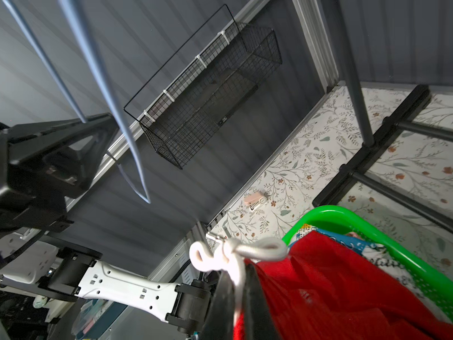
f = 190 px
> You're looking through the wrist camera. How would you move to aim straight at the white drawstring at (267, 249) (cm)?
1.2 centimetres right and 1.2 centimetres up, roughly.
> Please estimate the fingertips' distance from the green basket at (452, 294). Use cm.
I'd put it at 29.4 centimetres.
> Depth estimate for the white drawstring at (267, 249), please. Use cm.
Close to 9.4 centimetres.
